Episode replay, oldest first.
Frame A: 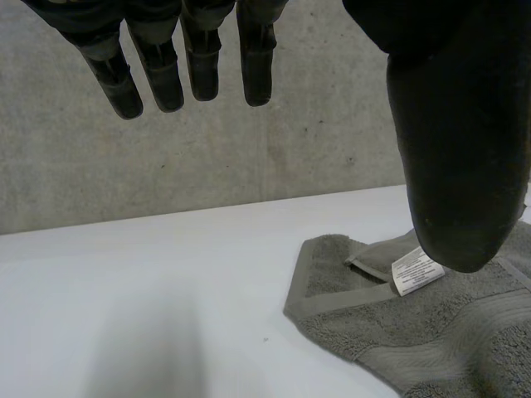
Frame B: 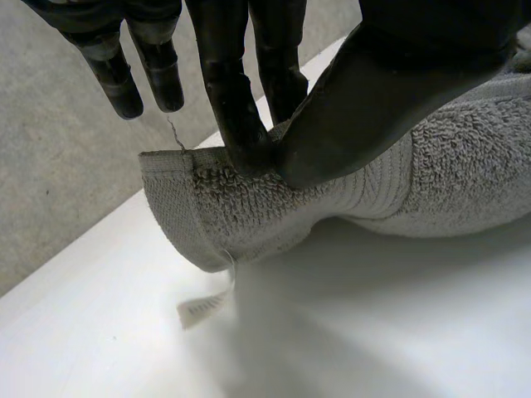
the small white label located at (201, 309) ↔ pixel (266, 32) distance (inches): 9.1
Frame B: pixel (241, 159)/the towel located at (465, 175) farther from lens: towel located at (465, 175)
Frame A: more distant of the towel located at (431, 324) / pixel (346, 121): pixel (346, 121)
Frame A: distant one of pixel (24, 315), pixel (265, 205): pixel (265, 205)
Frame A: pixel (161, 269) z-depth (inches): 17.4
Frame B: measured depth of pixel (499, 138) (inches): 6.7
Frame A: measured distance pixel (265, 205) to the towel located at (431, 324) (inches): 18.2
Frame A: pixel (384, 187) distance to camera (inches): 32.1
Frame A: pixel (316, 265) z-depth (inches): 16.7
